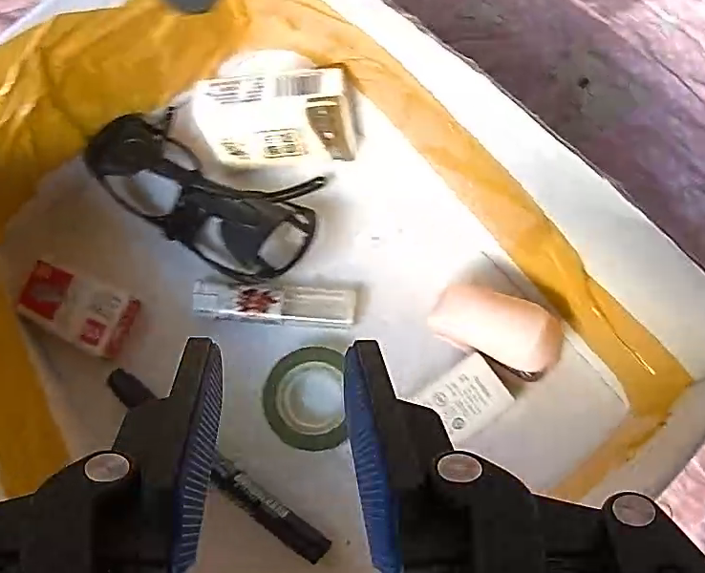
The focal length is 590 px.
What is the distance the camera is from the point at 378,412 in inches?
3.95

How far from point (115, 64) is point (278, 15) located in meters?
0.094

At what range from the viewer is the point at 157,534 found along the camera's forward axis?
0.073 metres

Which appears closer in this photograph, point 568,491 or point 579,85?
point 568,491

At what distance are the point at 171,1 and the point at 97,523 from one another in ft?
0.367

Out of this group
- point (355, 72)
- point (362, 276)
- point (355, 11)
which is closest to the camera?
point (355, 11)

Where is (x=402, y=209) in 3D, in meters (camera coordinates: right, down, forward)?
(0.026, -0.039, 0.299)

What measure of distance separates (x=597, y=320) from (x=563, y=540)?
0.167 metres

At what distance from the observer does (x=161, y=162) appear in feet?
0.973

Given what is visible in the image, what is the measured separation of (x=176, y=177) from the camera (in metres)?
0.293

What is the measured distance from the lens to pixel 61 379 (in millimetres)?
283

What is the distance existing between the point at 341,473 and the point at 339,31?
7.91 inches

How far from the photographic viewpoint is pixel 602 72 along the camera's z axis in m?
0.312

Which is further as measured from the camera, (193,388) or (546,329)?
(546,329)

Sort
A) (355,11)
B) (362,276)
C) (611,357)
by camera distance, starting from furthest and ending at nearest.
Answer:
(362,276), (611,357), (355,11)

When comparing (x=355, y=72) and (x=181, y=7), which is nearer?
(x=181, y=7)

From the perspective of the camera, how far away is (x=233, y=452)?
26.6cm

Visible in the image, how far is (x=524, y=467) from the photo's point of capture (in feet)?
0.826

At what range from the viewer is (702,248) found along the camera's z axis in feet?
0.881

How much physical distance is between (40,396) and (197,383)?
0.663 feet

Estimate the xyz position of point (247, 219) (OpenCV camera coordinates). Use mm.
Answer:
(-51, -33, 281)

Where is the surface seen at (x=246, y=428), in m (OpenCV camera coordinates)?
(-0.048, 0.068, 0.270)

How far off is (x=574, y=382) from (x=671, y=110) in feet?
0.563
